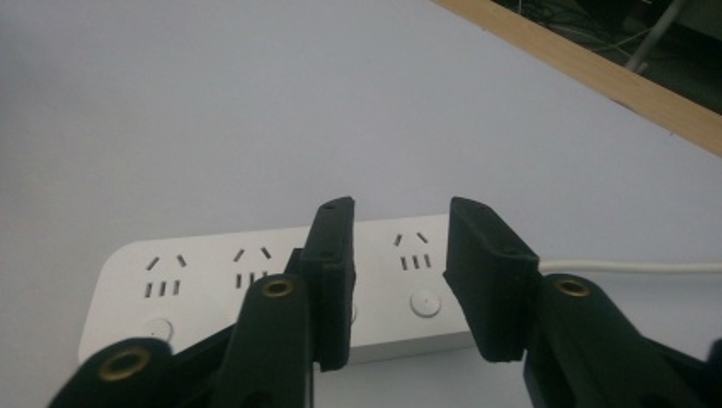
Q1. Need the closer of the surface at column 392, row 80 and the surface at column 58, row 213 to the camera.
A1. the surface at column 58, row 213

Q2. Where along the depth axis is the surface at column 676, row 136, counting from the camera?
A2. around 30.2 cm

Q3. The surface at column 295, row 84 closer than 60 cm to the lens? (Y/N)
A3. Y

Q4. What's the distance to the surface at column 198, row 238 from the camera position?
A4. around 19.1 cm

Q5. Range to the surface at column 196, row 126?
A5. around 27.9 cm

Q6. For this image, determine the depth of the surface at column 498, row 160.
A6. around 27.6 cm

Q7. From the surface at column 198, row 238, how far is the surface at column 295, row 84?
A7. around 17.4 cm

